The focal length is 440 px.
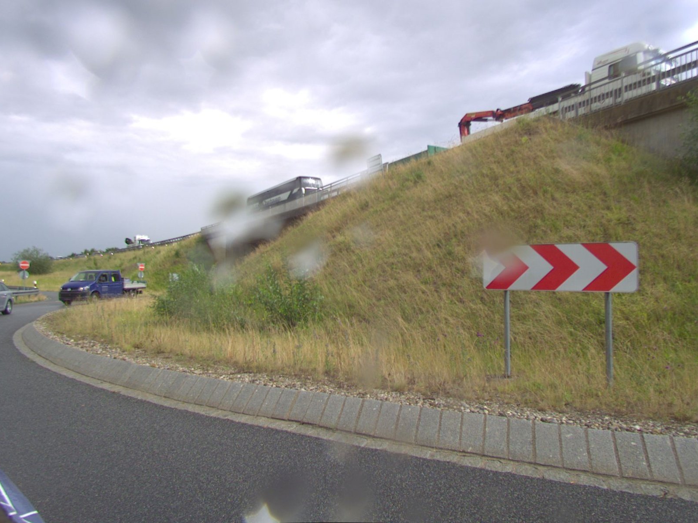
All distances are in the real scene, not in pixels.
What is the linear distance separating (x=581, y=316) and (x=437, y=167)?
10.7 m

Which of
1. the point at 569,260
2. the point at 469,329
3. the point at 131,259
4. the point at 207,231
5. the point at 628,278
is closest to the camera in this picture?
the point at 628,278

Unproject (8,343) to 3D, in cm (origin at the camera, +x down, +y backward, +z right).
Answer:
(174, -927, -738)

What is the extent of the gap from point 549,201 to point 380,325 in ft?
16.4

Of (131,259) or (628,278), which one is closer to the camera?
(628,278)

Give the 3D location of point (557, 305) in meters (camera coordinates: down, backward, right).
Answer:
(0.71, -7.32, 3.47)

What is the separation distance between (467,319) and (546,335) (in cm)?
133

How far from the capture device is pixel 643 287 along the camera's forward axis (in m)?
4.42

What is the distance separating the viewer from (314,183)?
4134cm

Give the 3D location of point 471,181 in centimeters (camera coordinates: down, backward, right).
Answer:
(-236, -1326, 370)

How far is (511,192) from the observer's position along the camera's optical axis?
441 inches

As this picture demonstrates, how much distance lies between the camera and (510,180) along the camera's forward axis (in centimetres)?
1177

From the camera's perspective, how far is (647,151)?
38.1 feet

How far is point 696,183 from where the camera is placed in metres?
10.1

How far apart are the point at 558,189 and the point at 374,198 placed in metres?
8.46

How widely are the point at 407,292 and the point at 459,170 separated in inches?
279

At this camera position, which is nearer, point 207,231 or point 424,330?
point 424,330

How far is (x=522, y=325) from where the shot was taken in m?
7.16

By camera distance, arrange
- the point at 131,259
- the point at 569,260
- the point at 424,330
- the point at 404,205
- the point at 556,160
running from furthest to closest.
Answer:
1. the point at 131,259
2. the point at 404,205
3. the point at 556,160
4. the point at 424,330
5. the point at 569,260

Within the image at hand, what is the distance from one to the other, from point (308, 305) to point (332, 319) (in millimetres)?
683

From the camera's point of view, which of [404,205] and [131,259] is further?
[131,259]

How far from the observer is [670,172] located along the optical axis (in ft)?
34.9

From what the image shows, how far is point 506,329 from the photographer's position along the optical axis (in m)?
7.15
